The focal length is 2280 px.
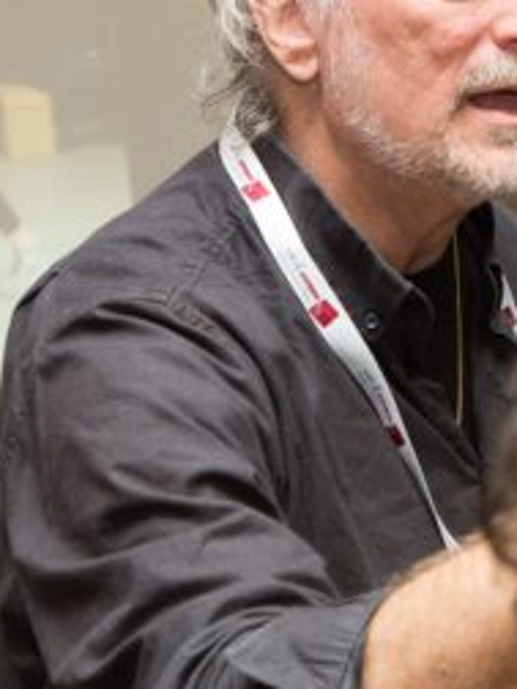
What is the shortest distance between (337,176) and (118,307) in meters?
0.34

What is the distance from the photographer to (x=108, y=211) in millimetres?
4598

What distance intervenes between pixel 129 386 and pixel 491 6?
0.56 m

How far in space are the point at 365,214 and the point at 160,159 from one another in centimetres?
295

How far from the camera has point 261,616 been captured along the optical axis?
1.23 m

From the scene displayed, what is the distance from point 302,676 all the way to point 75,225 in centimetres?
345

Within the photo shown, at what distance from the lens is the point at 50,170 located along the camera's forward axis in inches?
180

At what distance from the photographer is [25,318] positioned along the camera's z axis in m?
1.57

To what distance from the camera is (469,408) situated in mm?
1766

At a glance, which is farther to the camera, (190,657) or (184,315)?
(184,315)

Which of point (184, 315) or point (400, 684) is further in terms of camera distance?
point (184, 315)

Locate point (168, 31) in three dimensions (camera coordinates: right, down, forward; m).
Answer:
(-0.19, -0.65, 4.71)

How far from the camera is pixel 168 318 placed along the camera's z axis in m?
1.51

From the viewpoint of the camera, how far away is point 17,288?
177 inches

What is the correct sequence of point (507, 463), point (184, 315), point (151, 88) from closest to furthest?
point (507, 463)
point (184, 315)
point (151, 88)

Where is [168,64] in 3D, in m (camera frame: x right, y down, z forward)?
(-0.19, -0.58, 4.69)

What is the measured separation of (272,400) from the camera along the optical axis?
1.55 m

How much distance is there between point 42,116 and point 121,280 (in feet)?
10.1

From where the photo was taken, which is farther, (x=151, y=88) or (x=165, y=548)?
(x=151, y=88)

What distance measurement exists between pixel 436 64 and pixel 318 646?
0.74m

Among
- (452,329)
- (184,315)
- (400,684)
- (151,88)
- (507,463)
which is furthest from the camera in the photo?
(151,88)

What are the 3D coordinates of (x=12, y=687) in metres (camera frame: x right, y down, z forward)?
(-0.17, 0.24, 1.59)

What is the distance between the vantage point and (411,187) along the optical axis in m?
1.76
